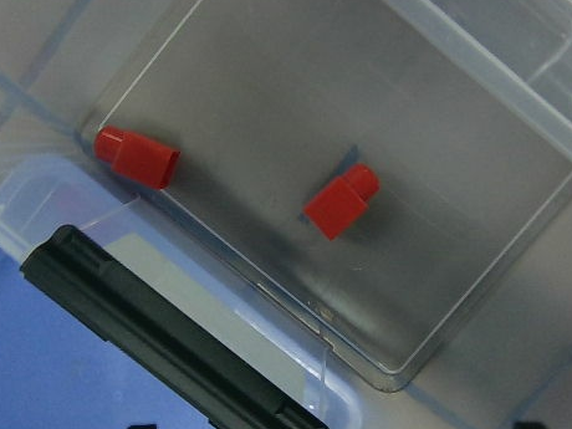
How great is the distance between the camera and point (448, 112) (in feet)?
1.44

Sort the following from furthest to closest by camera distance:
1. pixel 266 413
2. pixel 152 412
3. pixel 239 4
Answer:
pixel 152 412 > pixel 239 4 > pixel 266 413

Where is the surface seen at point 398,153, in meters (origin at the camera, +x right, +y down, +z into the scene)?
(0.087, -0.047, 0.444)

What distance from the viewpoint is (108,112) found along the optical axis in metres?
0.45

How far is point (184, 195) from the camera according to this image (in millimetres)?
449

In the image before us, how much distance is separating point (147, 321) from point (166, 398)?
0.672ft

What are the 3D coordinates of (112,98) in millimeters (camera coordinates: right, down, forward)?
(-133, -89, 444)

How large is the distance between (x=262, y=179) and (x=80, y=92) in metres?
0.15

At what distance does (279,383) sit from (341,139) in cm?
20.0

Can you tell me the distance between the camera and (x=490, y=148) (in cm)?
44.2

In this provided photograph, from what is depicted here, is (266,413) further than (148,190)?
No

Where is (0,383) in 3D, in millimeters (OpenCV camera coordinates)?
(-232, 137, 468)

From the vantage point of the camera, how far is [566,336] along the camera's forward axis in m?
0.45

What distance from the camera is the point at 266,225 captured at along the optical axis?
0.45 m

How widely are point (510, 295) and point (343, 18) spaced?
0.25 m

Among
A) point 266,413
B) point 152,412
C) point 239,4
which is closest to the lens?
point 266,413

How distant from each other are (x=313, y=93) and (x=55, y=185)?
19.8cm

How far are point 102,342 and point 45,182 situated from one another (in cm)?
16.3

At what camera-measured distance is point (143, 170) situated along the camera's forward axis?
415 millimetres

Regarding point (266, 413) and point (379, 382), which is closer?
point (266, 413)

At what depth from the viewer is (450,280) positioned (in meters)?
0.45

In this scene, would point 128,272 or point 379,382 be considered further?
point 379,382

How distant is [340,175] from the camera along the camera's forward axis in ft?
1.39
